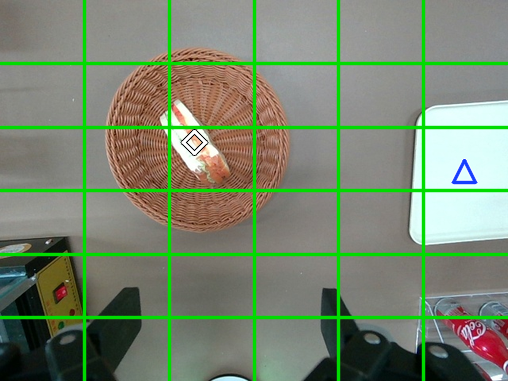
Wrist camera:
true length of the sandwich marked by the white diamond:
6 inches
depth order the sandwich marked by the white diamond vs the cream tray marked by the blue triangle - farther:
the cream tray
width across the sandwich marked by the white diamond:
2 inches
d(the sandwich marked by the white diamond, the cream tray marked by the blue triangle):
20 inches
